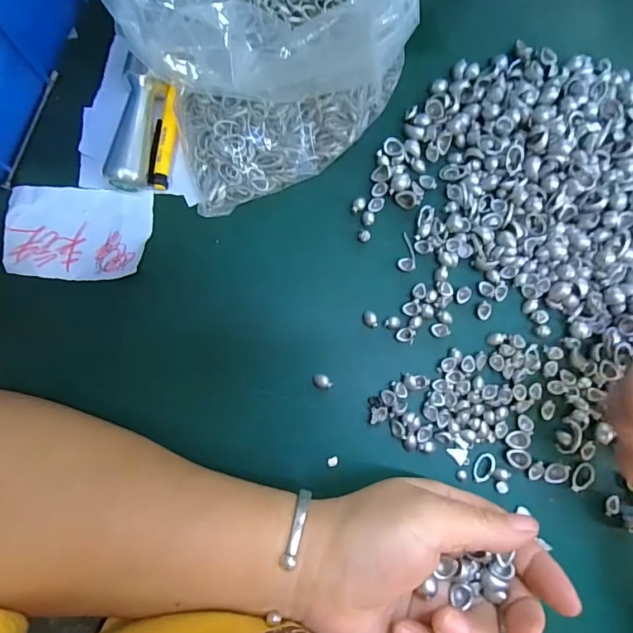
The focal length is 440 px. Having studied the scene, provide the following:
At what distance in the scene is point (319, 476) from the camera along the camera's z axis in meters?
0.24

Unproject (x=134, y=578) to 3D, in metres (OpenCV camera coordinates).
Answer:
(-0.075, 0.108, 0.180)

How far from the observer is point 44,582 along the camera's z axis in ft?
0.56

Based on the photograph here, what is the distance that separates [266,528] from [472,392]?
135 mm

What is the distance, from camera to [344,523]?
0.625 ft

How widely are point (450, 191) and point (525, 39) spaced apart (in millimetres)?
118

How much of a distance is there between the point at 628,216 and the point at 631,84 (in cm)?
9.6

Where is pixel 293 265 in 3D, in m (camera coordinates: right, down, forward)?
(-0.013, -0.030, 0.255)

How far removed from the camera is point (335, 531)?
0.618ft

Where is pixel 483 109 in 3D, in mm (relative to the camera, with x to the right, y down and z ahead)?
(102, -127, 267)

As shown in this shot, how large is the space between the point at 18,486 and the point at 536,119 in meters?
0.32

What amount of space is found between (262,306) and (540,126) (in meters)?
0.19

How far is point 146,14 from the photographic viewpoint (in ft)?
0.68

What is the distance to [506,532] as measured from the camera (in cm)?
19.3

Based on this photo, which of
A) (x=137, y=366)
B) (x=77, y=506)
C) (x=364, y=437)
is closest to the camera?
(x=77, y=506)

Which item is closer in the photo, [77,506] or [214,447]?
[77,506]

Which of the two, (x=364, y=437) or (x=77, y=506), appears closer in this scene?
(x=77, y=506)

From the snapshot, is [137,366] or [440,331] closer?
[137,366]

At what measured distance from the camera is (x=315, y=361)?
247 mm

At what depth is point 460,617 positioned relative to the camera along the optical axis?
0.608ft

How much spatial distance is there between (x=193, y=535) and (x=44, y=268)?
0.524 feet

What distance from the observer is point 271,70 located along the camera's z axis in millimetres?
233

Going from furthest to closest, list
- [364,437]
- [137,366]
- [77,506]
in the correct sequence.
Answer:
[364,437] > [137,366] > [77,506]
